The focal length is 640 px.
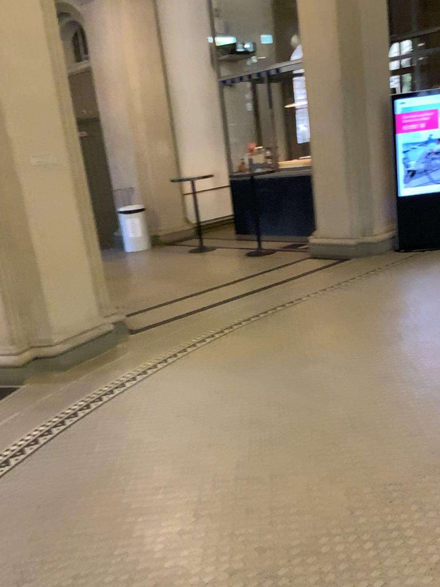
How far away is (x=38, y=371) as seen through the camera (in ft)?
16.2

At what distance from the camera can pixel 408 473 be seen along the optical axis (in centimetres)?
286

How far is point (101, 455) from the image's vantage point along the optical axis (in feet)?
11.4

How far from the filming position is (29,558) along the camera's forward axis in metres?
2.65

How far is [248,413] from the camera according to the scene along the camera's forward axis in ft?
12.3

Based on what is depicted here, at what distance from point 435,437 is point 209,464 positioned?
1.14 metres

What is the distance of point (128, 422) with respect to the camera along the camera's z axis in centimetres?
386

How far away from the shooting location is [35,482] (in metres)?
3.27

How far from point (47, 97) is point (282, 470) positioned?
3354mm

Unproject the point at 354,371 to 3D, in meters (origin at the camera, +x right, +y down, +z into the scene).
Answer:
(0.88, 0.51, 4.16)

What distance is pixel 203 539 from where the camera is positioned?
259 centimetres

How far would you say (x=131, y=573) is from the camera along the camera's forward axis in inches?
96.3

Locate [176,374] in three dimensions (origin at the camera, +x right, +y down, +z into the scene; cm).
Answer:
(-31, 57, 454)

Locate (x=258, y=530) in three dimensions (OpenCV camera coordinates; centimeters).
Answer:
(16, 97, 260)
